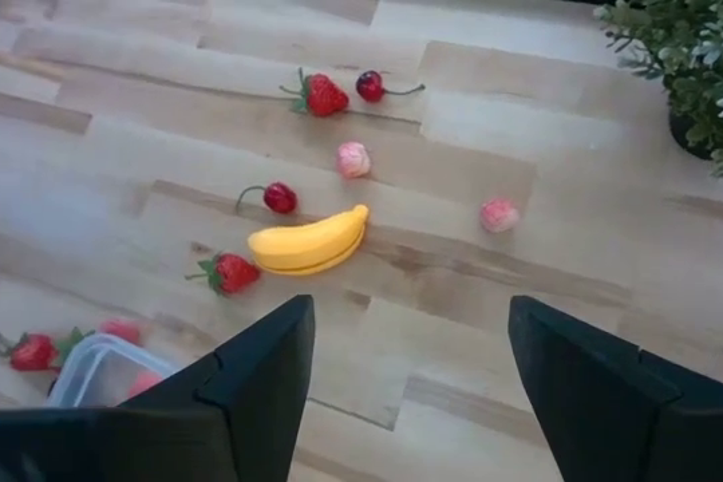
Question: If the gripper must move away from the loose berries, should it shift left or right in this view?
Answer: right

Question: Working up from the photo's lower edge, would the loose berries be met sooner than the yellow banana?
Answer: no

